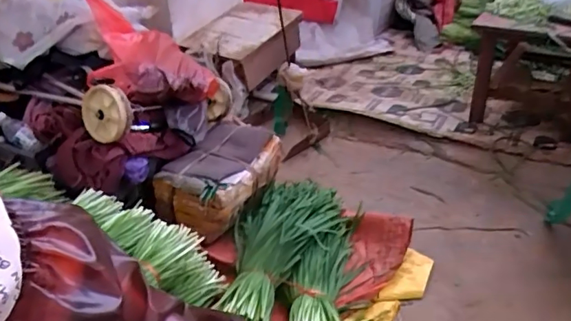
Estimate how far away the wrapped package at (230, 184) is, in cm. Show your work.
Endpoints: (260, 126), (172, 222)
Physical size ≈ 34.9 cm
Size in the image = √((260 − 172)² + (222 − 126)²) = 130 px
Focal length ≈ 520 px
Depth = focal length × physical size ÷ size in the image = 520 × 34.9 ÷ 130 = 139.6 cm
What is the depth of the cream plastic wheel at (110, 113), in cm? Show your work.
Endpoints: (105, 84), (105, 143)
Physical size ≈ 13.3 cm
Size in the image = 143 − 84 = 59 px
Depth = focal length × physical size ÷ size in the image = 520 × 13.3 ÷ 59 = 117.2 cm
